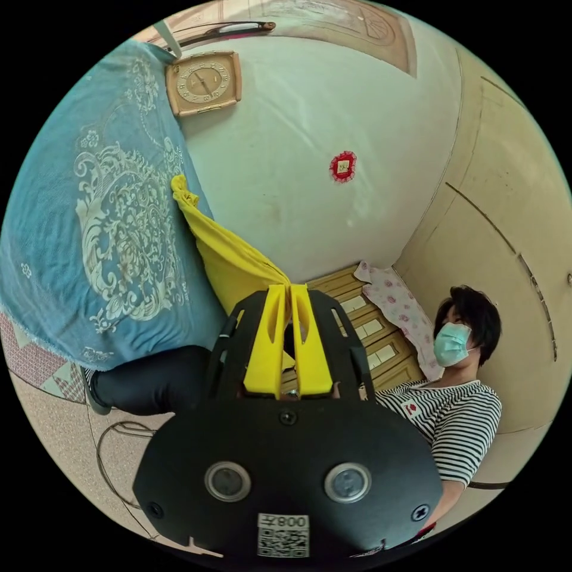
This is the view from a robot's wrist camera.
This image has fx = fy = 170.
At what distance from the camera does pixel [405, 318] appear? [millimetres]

roughly 2769 millimetres

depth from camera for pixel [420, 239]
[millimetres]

roughly 3248 millimetres

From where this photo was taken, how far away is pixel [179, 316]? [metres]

roughly 0.518 metres

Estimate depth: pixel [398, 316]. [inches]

roughly 110.9 inches

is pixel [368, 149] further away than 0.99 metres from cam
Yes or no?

yes

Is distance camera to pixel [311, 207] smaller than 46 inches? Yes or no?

no

